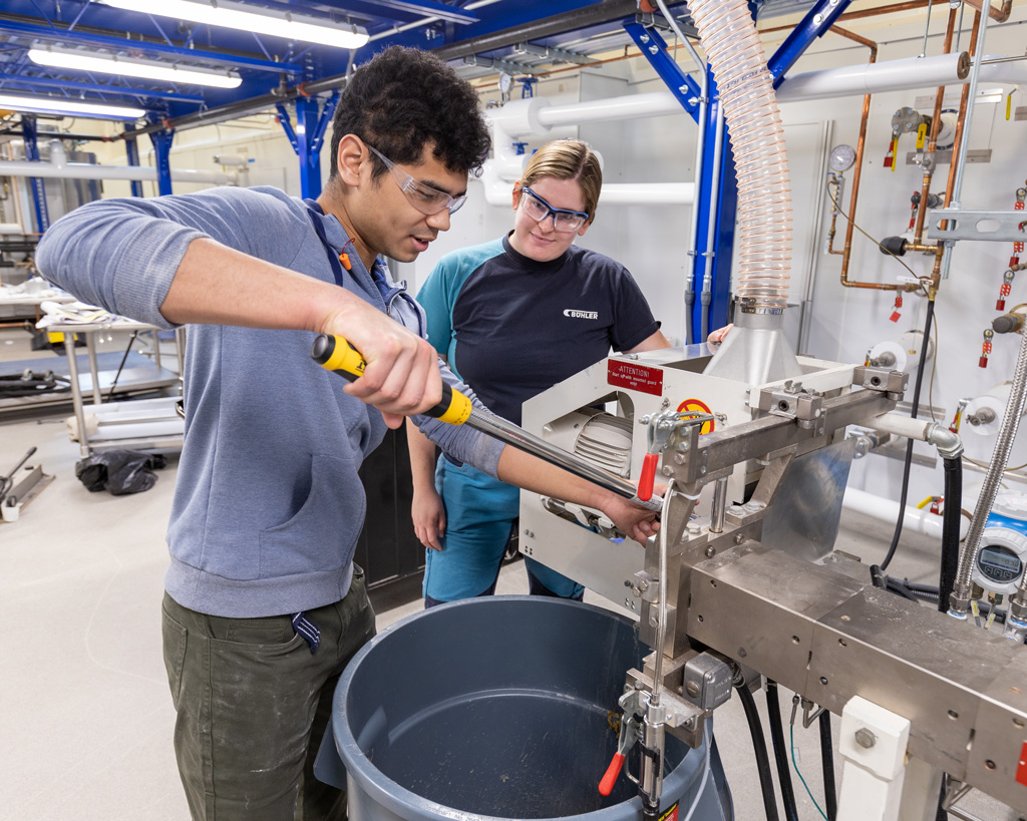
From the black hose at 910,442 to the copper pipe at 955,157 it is 0.76 meters.
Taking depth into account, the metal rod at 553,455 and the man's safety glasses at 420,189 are 0.37 meters apart.
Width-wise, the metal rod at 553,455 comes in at 0.02 meters.
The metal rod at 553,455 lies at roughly 1.11 meters from the camera.
